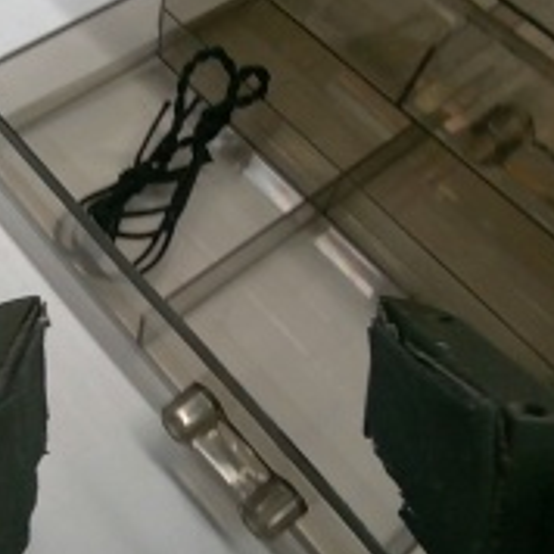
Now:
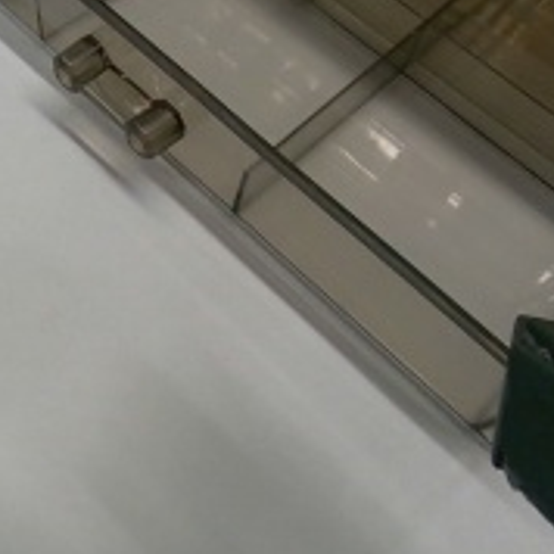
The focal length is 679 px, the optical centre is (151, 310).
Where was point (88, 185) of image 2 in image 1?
[186, 538]
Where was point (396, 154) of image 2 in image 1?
hidden
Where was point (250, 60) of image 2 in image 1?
[363, 379]
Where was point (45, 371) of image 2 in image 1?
out of view
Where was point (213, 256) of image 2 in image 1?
out of view
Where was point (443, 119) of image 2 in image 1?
out of view
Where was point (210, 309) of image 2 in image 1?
out of view
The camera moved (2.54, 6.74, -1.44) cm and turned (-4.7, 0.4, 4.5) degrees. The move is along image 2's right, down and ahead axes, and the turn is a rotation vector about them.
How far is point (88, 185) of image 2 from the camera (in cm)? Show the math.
Same point in image 1: (186, 538)
Lens distortion: small
With the camera's turn undone = (186, 538) rotated by (4.7, -0.4, -4.5) degrees = (196, 474)
Disparity in y = 474 - 185 = 289 px
Pixels from centre = 474 - 310 = 164 px
Depth = (focal length * move down - pixels from centre * move ahead) / disparity = (679 * 6.74 - 164 * (-1.44)) / 289 = (4576.46 - (-236.16)) / 289 = 4812.62 / 289 = 16.7 cm
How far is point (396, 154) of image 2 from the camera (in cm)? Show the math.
Same point in image 1: hidden, so can't triangulate
Depth: about 17.3 cm
